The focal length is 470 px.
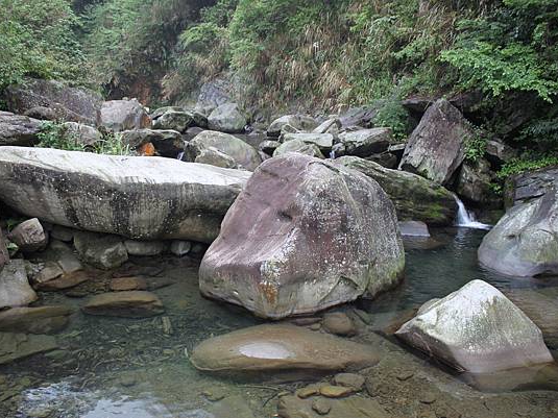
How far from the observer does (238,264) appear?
456 centimetres

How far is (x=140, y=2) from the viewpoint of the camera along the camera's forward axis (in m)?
22.2

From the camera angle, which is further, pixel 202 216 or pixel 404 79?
pixel 404 79

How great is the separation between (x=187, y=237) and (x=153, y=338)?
1.96 meters

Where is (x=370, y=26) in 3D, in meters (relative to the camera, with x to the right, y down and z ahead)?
(2.41, -4.79, 12.38)

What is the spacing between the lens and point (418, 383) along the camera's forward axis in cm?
353

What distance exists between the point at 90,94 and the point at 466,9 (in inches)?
317

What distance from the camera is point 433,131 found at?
8.12m

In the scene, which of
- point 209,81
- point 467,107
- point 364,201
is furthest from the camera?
point 209,81

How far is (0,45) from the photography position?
8414 mm

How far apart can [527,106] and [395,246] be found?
4.22 meters

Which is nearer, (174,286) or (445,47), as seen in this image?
(174,286)

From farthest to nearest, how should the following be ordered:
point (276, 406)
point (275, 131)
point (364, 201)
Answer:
point (275, 131) > point (364, 201) > point (276, 406)

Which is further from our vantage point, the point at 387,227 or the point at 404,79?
the point at 404,79

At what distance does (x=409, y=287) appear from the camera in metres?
5.30

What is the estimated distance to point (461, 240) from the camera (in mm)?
6904

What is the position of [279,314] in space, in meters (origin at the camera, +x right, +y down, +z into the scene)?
(0.00, 0.98, 4.36)

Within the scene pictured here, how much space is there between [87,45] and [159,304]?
870 inches

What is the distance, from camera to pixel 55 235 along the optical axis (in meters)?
5.69

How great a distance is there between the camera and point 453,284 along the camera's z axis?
5391 mm

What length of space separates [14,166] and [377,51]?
9.26 metres

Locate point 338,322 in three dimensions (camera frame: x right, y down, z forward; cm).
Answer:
(55, 106, 439)

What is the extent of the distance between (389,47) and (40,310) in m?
9.99
